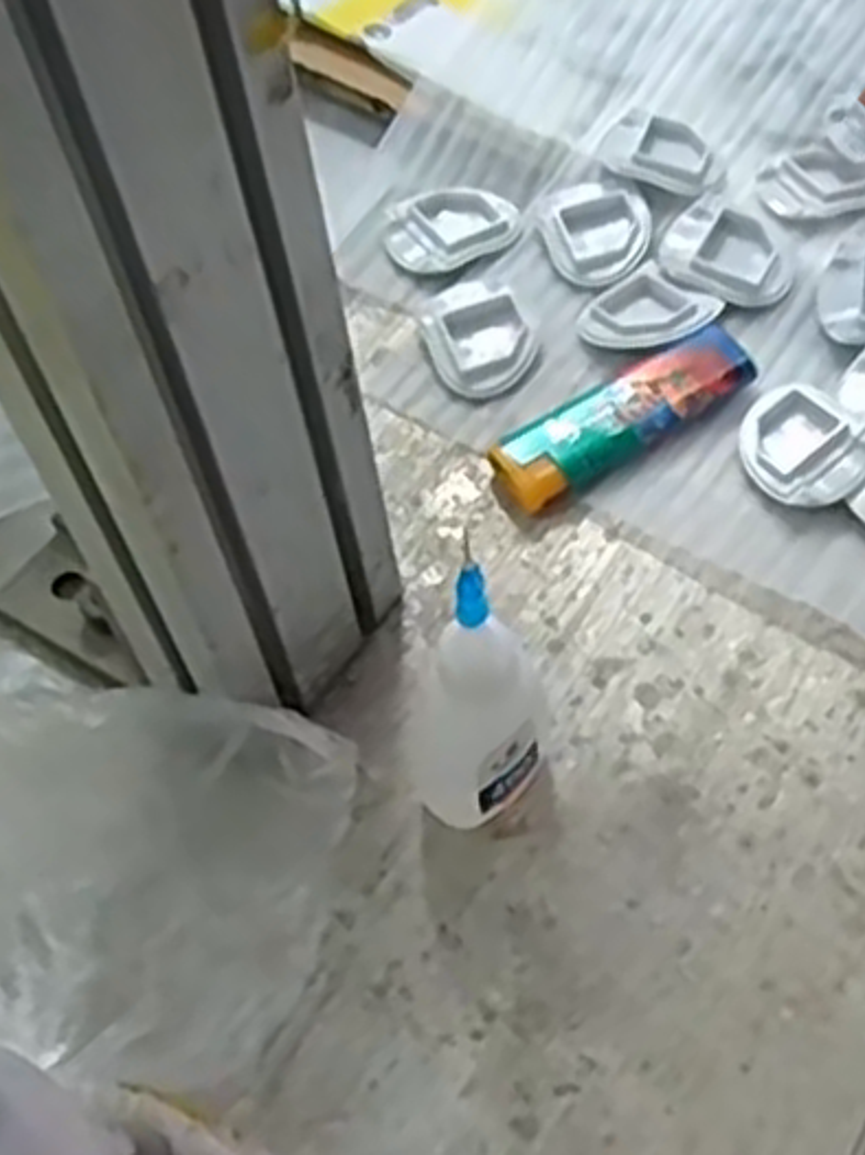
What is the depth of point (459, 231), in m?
0.43
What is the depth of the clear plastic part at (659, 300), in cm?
41.0
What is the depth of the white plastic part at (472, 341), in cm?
40.8
